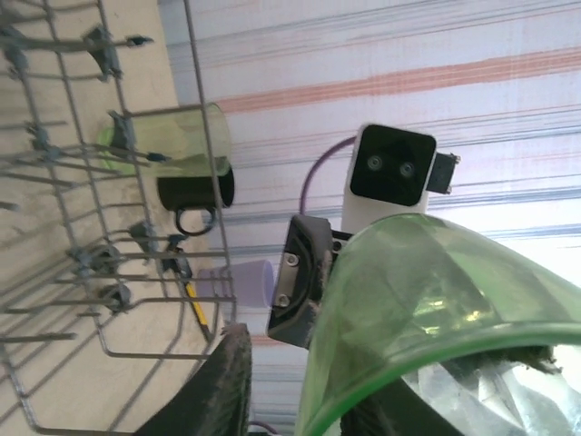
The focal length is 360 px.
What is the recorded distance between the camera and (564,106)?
0.588m

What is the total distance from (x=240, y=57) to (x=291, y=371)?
0.701m

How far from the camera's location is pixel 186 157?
15.20 inches

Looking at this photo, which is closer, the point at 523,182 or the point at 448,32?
the point at 448,32

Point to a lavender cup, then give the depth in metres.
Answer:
(241, 281), 0.618 metres

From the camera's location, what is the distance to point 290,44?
2.028ft

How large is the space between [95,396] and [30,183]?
0.769ft

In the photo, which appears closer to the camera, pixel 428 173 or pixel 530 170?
pixel 428 173

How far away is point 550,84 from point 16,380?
0.795 metres

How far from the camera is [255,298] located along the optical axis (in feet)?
2.003

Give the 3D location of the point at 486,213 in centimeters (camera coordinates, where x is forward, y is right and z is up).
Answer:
(66.5, 37.7, 0.5)

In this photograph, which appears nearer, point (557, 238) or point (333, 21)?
point (333, 21)

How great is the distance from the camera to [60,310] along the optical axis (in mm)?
343

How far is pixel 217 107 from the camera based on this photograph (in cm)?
41.4

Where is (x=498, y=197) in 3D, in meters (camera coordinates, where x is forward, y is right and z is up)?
(0.652, 0.394, 0.034)

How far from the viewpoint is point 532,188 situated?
0.638m

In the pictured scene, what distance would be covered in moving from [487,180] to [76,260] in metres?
0.657

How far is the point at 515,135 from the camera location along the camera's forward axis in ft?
2.013
